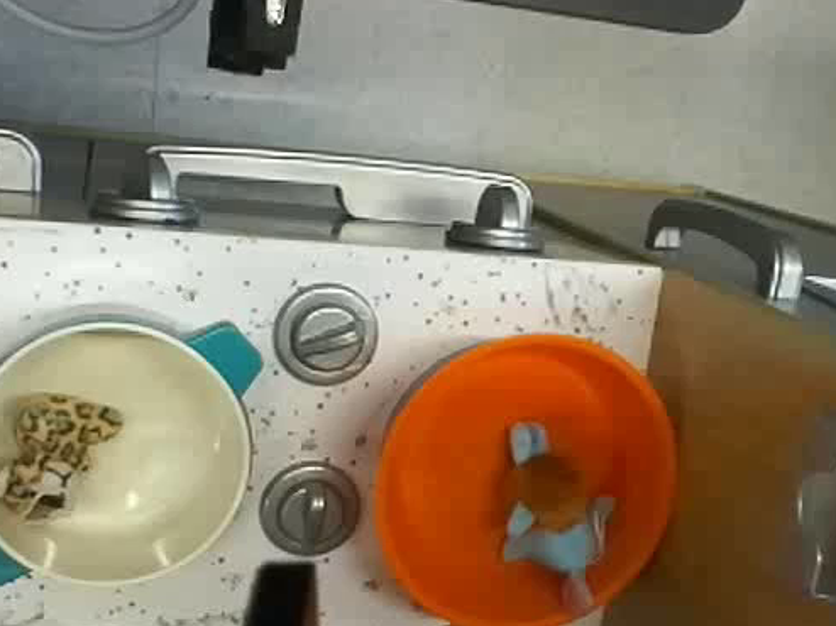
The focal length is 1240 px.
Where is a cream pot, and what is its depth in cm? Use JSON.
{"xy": [183, 452], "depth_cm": 59.5}
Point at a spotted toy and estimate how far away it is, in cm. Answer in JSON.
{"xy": [56, 437], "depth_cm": 56.4}
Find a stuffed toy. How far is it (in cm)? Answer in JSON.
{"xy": [555, 508], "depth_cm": 65.1}
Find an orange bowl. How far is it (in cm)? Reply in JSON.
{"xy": [447, 466], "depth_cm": 64.4}
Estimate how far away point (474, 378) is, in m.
0.621
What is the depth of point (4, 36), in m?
1.048
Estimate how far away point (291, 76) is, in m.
1.108
